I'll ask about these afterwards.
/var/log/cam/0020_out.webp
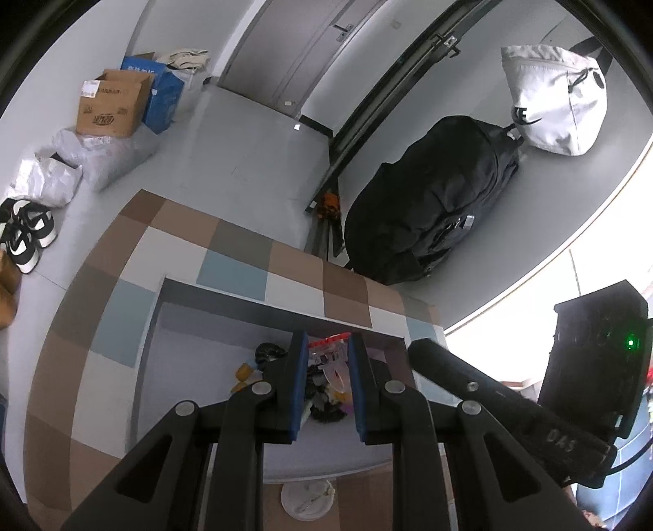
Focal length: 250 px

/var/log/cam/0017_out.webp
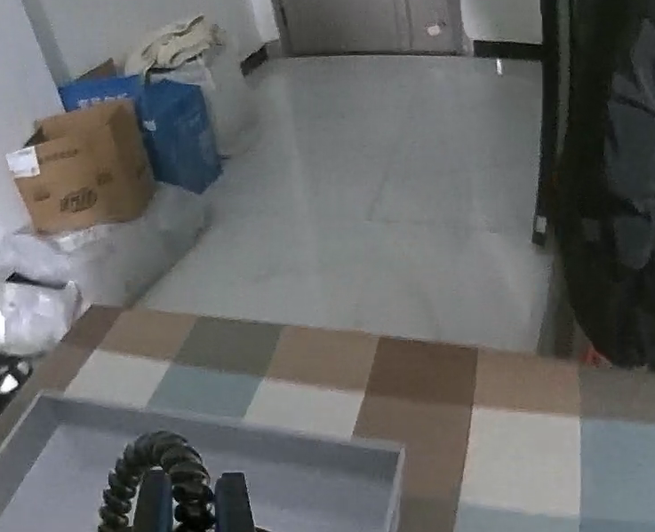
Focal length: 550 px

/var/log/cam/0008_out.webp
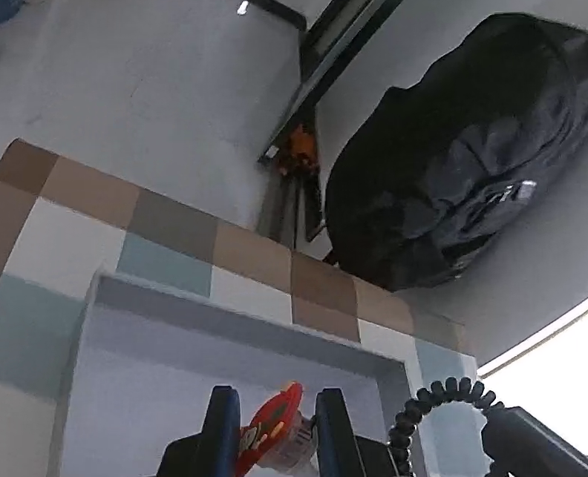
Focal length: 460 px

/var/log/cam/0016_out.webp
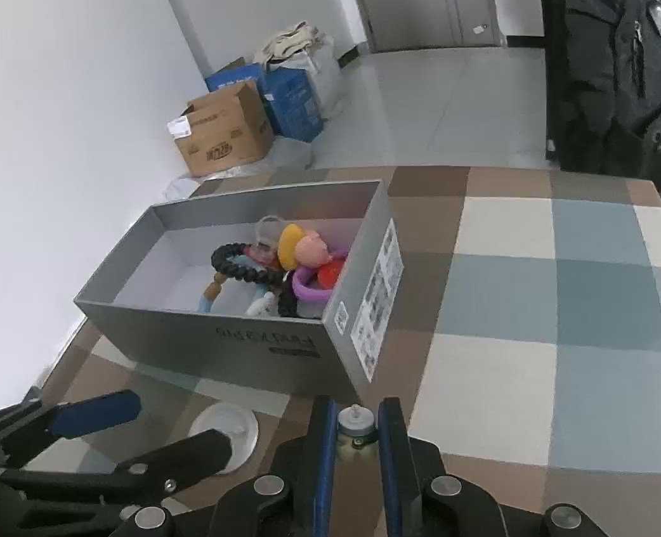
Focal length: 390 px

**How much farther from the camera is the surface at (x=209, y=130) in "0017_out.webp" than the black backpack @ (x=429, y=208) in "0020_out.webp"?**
1010 mm

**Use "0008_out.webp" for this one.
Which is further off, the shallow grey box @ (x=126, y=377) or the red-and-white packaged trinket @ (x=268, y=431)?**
the shallow grey box

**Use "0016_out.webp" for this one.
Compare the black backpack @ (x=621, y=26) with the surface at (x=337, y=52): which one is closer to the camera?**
the black backpack @ (x=621, y=26)

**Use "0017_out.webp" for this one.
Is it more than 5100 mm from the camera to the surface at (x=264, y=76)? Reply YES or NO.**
NO

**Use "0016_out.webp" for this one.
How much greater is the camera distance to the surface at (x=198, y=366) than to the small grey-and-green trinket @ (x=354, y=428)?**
96 mm

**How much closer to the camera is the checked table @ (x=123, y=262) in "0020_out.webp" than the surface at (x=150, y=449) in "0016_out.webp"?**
37 mm

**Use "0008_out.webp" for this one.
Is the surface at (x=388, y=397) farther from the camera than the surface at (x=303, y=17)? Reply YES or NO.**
NO

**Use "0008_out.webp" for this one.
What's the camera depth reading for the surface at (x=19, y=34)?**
1013 mm

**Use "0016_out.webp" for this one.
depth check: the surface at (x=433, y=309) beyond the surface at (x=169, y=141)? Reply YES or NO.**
NO

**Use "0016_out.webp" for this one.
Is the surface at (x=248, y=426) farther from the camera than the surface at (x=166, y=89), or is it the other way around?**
the surface at (x=166, y=89)

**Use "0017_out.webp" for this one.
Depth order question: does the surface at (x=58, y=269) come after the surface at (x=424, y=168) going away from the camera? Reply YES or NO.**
NO

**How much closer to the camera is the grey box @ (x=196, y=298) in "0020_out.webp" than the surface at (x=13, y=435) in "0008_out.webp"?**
34 mm

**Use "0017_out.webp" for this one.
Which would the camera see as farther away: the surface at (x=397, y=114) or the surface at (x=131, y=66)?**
the surface at (x=397, y=114)

